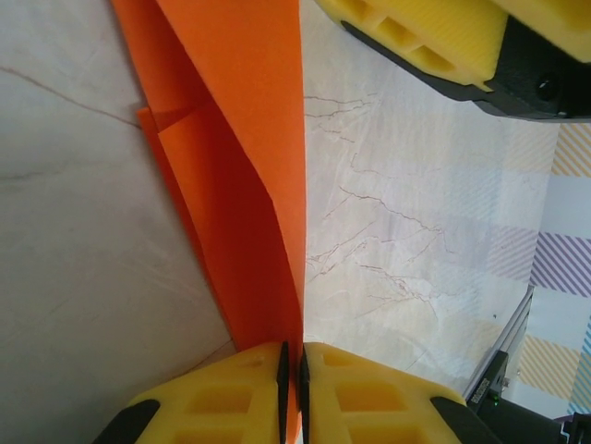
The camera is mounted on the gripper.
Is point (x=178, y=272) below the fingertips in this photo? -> No
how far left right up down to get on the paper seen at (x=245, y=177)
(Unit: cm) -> Left by 1.0 centimetres, then up by 4.7 centimetres
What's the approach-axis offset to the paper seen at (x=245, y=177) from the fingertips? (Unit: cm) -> 0.7 centimetres
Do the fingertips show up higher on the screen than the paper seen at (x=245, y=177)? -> No
